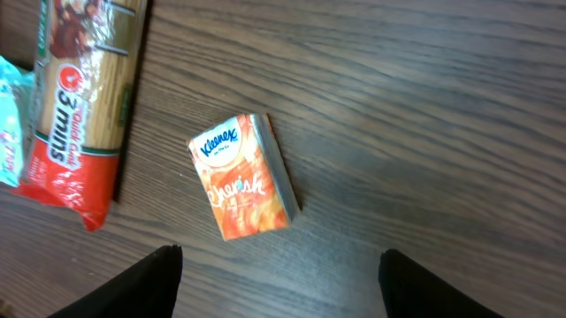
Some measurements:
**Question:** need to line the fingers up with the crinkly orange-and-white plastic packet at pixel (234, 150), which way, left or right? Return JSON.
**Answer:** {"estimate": "left"}

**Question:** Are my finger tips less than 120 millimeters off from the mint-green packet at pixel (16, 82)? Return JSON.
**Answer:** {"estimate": false}

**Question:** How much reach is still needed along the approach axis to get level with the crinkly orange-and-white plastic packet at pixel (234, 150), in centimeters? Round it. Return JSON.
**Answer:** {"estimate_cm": 9}

